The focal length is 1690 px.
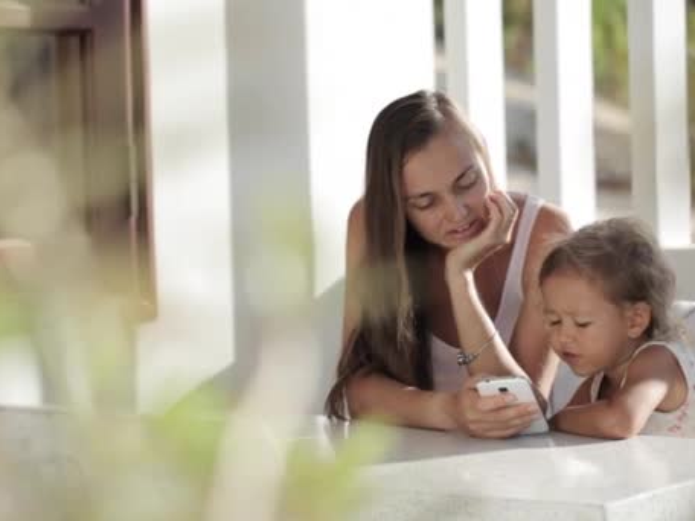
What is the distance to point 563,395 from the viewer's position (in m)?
3.24

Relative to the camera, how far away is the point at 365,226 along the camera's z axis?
294 cm

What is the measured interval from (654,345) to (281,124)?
4.47 ft

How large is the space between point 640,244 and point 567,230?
0.30m

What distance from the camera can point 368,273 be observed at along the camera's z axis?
2.98 meters

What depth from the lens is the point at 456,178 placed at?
277cm

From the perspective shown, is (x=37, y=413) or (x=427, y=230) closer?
(x=37, y=413)

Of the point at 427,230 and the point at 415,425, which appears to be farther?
the point at 427,230

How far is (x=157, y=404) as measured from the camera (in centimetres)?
52

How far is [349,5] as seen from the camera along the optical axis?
12.8 feet

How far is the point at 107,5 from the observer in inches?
46.2

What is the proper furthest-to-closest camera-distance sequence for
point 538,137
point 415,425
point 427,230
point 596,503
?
point 538,137
point 427,230
point 415,425
point 596,503

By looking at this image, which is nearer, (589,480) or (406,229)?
(589,480)

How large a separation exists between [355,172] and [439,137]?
113cm

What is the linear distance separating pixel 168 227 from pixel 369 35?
824mm

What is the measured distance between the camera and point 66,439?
1.78 feet

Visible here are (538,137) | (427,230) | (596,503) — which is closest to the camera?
(596,503)

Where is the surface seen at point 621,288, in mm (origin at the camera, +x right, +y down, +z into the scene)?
(420, 43, 2605)

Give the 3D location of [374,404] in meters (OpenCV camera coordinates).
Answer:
(0.04, 0.22, 2.62)

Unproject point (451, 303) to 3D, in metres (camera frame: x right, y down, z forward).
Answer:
(0.18, 0.08, 2.96)

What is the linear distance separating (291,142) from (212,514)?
3223 millimetres

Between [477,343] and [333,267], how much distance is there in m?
2.15

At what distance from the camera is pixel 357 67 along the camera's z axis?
12.9ft
